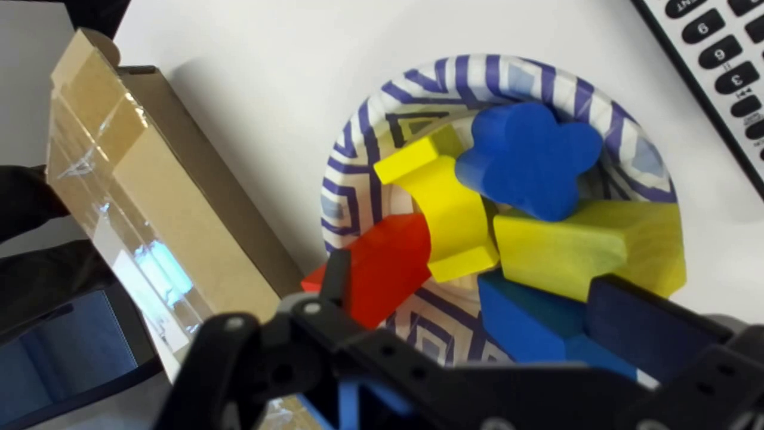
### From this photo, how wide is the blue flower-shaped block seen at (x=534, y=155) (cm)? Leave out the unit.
4.1

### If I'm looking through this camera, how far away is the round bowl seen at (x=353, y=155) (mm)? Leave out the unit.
188

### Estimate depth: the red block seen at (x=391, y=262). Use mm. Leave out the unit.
200

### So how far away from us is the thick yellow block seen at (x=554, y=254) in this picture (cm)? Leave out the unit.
15.7

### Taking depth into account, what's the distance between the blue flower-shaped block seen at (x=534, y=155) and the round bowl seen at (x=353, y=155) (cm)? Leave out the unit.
7.5

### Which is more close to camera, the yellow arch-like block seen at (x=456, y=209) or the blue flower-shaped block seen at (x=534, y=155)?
blue flower-shaped block

